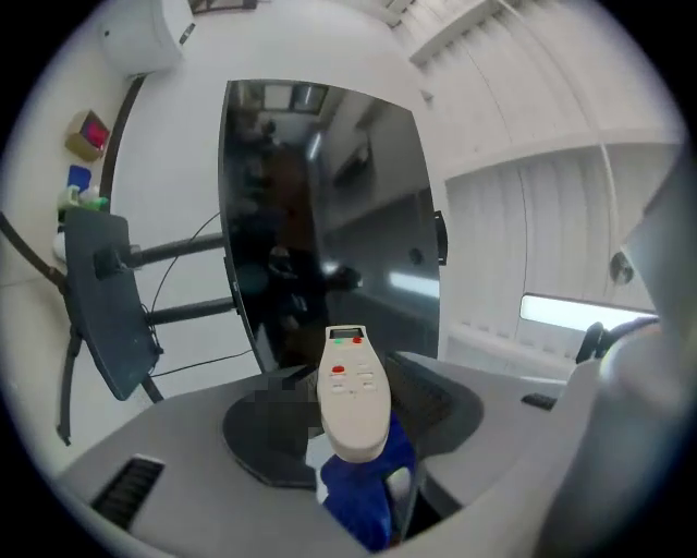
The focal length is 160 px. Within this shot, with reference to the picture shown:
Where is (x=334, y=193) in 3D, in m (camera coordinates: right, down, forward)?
(-0.038, -0.218, 0.401)

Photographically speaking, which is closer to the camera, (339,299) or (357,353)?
(357,353)

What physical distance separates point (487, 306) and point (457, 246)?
25.85 inches

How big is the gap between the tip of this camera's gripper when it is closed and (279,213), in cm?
35.7

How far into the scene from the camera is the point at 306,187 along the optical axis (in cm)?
36.9

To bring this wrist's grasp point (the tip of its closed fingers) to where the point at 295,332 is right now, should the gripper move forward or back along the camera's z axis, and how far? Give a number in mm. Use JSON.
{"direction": "forward", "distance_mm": 290}

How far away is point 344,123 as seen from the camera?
15.04 inches

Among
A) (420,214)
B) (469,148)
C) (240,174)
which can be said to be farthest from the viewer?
(469,148)

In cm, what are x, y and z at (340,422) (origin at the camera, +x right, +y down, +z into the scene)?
(-0.4, 7.0, 6.3)

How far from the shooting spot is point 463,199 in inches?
50.05

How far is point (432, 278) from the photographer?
607 mm

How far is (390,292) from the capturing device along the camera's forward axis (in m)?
0.52

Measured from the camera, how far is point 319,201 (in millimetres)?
387

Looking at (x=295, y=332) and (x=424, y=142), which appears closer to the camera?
(x=295, y=332)

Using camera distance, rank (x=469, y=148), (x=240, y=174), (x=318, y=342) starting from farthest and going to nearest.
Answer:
(x=469, y=148) → (x=318, y=342) → (x=240, y=174)

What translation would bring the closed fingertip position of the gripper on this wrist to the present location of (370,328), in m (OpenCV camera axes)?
(0.059, 0.111, 0.391)

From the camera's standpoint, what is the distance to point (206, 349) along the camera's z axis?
0.69 m

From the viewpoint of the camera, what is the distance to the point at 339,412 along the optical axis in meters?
0.07

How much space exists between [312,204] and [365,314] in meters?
0.34

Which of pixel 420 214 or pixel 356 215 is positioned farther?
pixel 420 214

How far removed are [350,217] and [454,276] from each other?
1.58m

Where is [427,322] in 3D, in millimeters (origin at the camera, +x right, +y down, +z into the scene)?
(320, 187, 623)

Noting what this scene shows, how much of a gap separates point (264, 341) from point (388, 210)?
50.5 centimetres

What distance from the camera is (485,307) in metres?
1.32

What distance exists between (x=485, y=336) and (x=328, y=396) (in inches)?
77.07

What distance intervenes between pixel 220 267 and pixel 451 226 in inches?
73.22

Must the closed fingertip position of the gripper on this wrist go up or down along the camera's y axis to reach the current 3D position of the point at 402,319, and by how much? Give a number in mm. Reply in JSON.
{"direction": "down", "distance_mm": 101}
